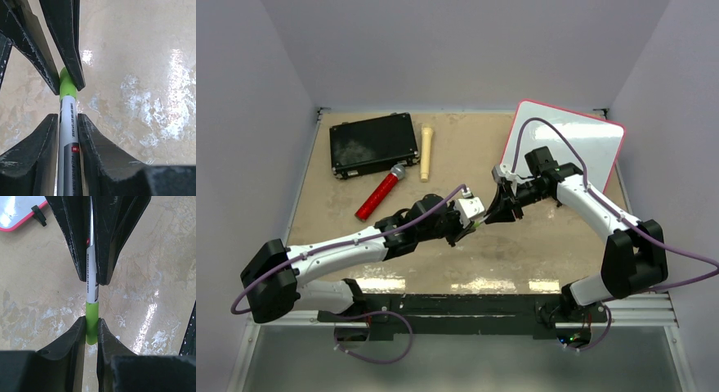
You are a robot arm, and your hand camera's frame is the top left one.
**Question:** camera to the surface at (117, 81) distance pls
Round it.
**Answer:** 33 cm

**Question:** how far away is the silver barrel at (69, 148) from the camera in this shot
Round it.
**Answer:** 12 cm

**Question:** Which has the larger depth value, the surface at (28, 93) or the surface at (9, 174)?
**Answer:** the surface at (28, 93)

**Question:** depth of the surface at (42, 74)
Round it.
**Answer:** 16 cm

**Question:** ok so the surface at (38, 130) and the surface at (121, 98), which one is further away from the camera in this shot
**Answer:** the surface at (121, 98)

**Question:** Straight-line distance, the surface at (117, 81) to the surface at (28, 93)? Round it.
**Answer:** 12 cm

